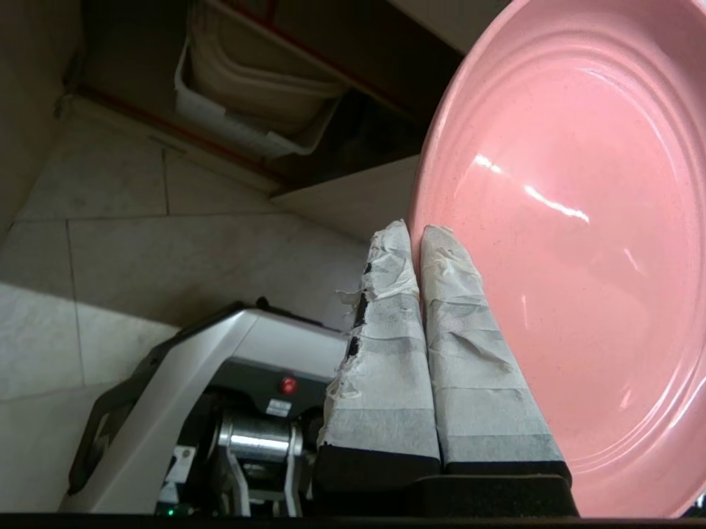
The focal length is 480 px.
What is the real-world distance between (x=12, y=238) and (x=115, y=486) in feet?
1.58

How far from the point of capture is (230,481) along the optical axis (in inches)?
30.81

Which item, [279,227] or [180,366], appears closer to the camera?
[180,366]

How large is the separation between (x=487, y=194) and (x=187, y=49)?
0.73 meters

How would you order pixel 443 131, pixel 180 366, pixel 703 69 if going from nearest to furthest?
1. pixel 443 131
2. pixel 703 69
3. pixel 180 366

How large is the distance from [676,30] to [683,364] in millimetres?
128

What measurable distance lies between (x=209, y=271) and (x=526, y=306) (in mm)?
945

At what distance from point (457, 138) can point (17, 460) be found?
41.65 inches

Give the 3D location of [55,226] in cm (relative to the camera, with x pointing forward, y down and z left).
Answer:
(90.9, -7.0, 55.2)

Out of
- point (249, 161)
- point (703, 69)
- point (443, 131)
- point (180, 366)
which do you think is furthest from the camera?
point (249, 161)

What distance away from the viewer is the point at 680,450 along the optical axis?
0.18 metres

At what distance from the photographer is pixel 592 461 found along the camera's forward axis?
0.555ft

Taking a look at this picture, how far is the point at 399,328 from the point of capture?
8.9 centimetres

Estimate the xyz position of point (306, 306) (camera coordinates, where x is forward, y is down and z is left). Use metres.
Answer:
(1.129, 0.100, 0.109)

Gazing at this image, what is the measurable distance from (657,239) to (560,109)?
0.226 feet

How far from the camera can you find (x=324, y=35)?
62.0cm

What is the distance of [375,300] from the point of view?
9.8 cm

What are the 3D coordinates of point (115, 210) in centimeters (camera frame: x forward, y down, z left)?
(95.2, -10.5, 46.2)

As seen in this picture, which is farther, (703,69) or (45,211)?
(45,211)

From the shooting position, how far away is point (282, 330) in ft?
2.77

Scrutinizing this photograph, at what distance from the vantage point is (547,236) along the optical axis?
16.4cm

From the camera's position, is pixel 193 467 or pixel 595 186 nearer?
pixel 595 186

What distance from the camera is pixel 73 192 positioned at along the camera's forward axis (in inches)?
36.20
